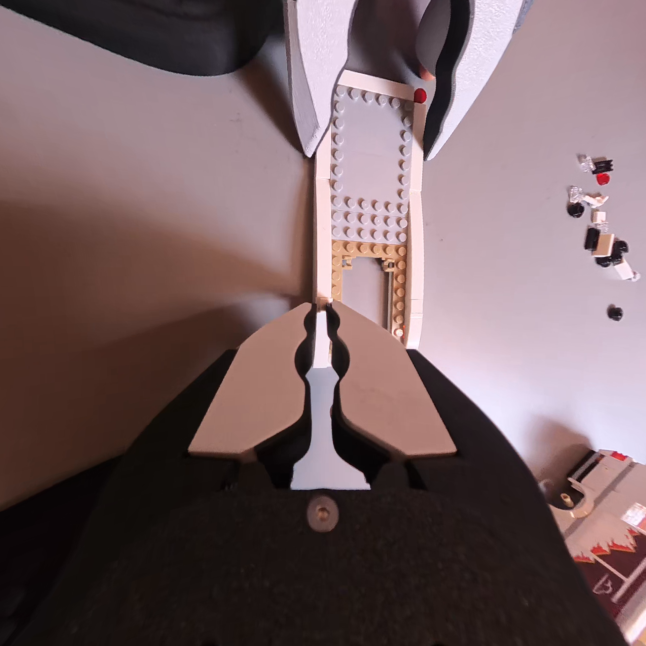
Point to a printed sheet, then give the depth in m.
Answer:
[611,552], 0.171 m

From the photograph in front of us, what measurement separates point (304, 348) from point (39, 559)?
5.83 inches

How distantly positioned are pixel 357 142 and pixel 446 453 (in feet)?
0.51

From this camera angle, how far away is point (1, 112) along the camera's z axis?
116mm

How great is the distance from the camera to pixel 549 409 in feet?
0.69

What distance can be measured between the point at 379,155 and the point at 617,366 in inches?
10.19

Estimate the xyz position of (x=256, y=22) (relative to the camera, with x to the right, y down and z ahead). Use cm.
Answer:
(-3.2, -14.2, 12.8)

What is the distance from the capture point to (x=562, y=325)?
20.6cm

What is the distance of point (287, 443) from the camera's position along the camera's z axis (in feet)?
0.23

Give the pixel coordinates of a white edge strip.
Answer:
(321, 335)

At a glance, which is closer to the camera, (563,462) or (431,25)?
(431,25)

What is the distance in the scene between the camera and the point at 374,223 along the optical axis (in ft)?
0.51

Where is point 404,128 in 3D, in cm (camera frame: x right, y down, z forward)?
(4.7, -11.1, 15.5)

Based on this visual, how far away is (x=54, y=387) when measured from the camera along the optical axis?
0.13 metres

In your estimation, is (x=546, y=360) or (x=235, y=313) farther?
(x=546, y=360)

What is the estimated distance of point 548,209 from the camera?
7.60 inches

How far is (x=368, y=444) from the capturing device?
0.07 metres

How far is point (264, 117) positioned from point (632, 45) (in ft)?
0.92
